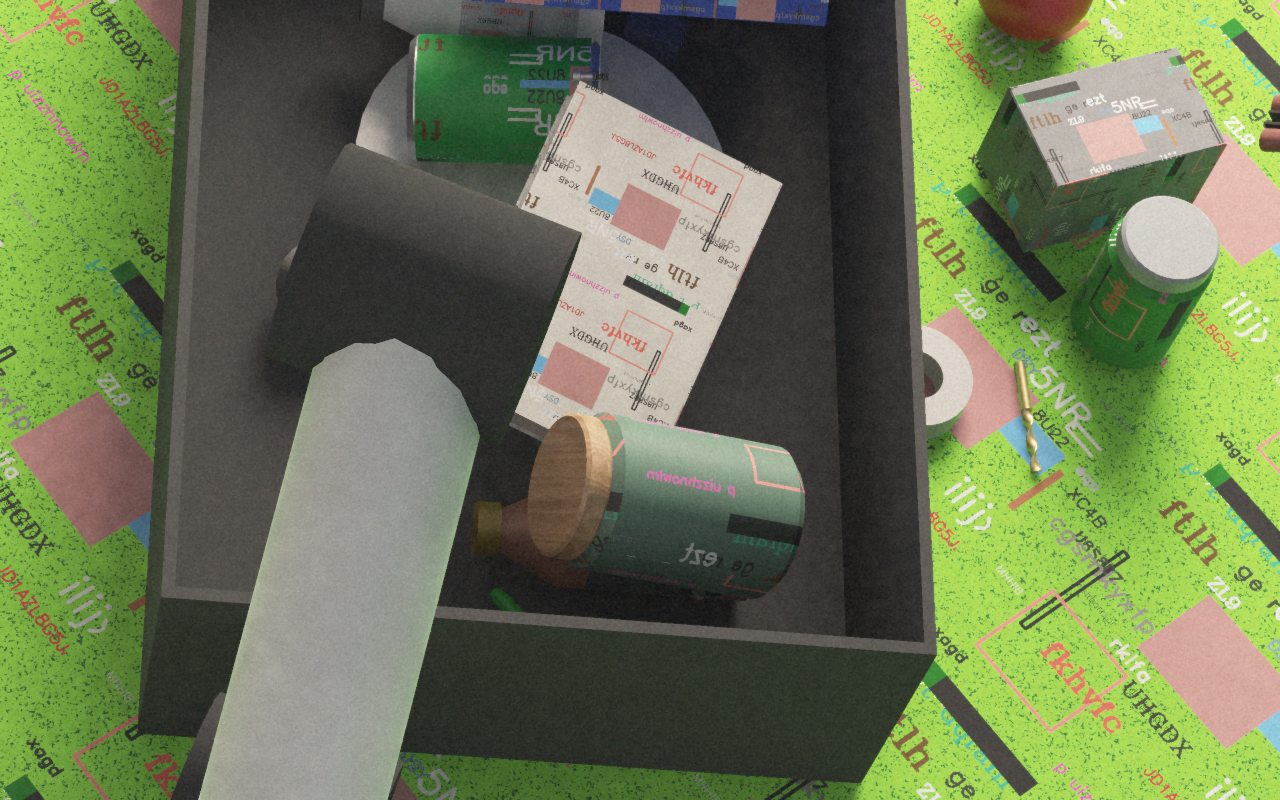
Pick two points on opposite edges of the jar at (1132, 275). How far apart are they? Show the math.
Physical span ≈ 6.3 cm
Endpoints: (1098, 256), (1193, 309)
Span in the image = sqrt((1193 - 1098)^2 + (309 - 256)^2) = 109 px
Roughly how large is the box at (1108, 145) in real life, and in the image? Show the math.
Physical span ≈ 14.0 cm
Endpoints: (987, 177), (1213, 118)
Span in the image = sqrt((1213 - 987)^2 + (177 - 118)^2) = 234 px
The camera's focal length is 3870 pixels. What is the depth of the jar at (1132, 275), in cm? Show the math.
Distance = focal length * physical span / span in the image = 3870 * 6.3 / 109 = 223.7 cm
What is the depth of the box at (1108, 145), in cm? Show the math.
Distance = focal length * physical span / span in the image = 3870 * 14.0 / 234 = 231.5 cm
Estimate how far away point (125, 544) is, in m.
2.134
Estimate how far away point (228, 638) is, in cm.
197.8
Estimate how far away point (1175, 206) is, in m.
2.244
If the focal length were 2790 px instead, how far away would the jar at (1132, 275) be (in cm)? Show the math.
Distance = focal length * physical span / span in the image = 2790 * 6.3 / 109 = 161.3 cm
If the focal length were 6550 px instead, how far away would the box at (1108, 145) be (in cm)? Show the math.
Distance = focal length * physical span / span in the image = 6550 * 14.0 / 234 = 391.9 cm
